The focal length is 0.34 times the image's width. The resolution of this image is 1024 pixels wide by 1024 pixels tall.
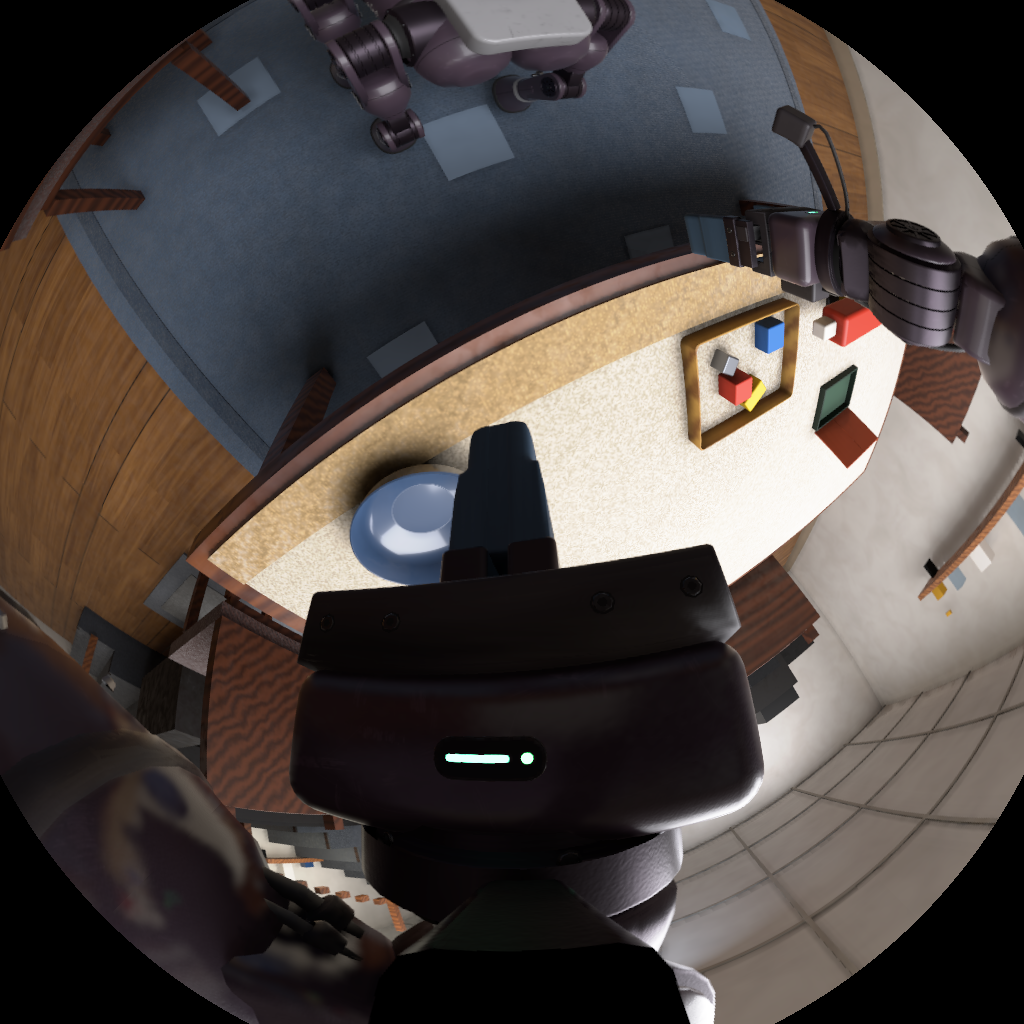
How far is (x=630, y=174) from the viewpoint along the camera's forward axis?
2.213ft

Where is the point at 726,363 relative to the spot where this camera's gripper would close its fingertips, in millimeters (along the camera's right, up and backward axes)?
(284, 177, -238)

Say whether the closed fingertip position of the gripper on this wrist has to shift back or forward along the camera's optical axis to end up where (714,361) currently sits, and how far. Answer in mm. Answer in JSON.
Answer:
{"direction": "forward", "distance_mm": 255}

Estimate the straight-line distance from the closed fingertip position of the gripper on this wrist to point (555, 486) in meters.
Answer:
0.336

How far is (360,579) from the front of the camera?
467 mm

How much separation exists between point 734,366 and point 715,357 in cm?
2.9

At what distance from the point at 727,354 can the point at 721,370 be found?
2.4 centimetres

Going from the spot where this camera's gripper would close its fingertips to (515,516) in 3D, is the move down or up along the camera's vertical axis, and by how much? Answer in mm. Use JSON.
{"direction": "down", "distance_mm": 20}

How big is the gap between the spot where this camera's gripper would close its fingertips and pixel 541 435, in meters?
0.280

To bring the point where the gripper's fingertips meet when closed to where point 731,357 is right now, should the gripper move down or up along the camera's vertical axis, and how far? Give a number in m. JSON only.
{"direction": "up", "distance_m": 0.185}

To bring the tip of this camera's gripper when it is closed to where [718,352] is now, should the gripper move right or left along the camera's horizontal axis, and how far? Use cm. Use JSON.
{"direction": "right", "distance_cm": 27.8}

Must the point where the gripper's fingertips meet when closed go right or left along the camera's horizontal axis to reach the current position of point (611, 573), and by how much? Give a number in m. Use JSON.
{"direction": "right", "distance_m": 0.020}

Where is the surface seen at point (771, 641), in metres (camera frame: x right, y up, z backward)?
(0.894, -0.446, -0.902)

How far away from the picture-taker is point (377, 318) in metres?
0.832

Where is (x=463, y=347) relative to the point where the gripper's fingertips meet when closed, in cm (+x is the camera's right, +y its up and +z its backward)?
(-4.6, 14.0, -17.8)

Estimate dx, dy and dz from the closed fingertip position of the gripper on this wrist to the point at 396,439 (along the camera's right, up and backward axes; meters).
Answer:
(-0.119, 0.057, -0.211)

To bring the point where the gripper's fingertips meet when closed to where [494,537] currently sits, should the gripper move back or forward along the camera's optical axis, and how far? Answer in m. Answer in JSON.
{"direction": "back", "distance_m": 0.045}

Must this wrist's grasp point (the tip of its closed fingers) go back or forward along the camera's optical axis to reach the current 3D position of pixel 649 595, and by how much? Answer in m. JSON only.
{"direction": "back", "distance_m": 0.070}

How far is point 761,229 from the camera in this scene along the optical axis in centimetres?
14.2

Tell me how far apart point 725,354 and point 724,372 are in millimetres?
25
